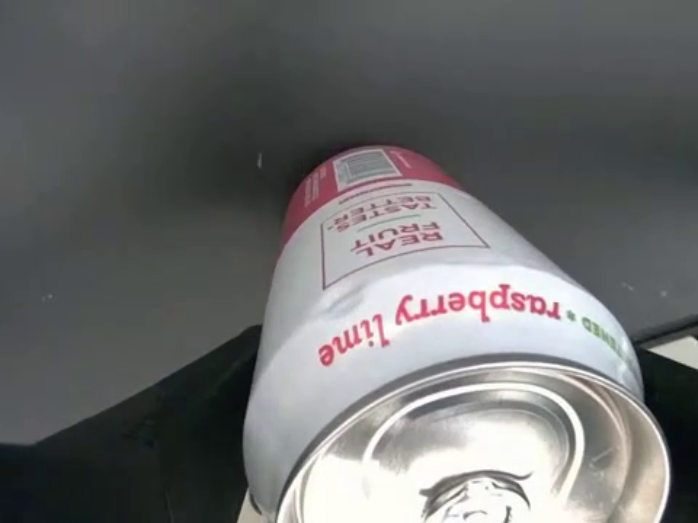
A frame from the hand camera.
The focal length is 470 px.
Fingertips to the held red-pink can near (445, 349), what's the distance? approx. 5.1 cm
